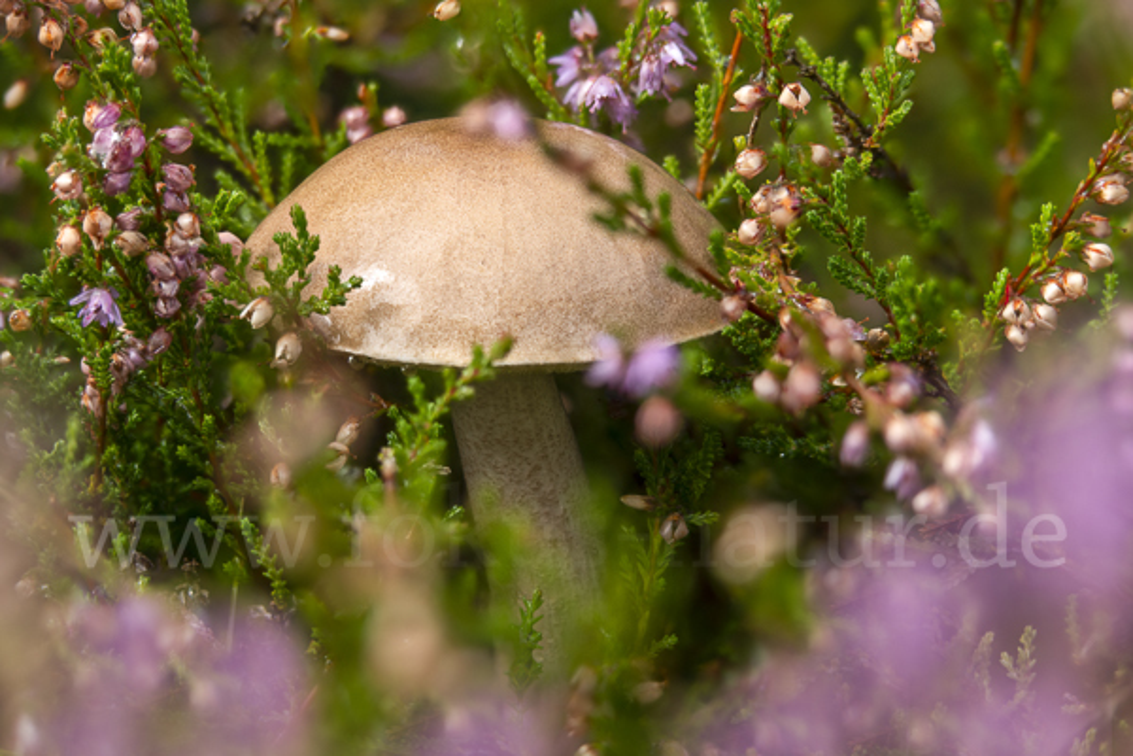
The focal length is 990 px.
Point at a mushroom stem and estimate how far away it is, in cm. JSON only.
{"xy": [529, 490], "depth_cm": 13.0}
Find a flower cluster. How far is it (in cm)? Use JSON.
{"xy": [616, 72], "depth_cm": 13.1}
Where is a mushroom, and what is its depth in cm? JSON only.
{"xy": [493, 282], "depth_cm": 10.1}
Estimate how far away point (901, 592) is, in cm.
11.2
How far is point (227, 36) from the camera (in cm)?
16.4
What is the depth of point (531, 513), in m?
0.13
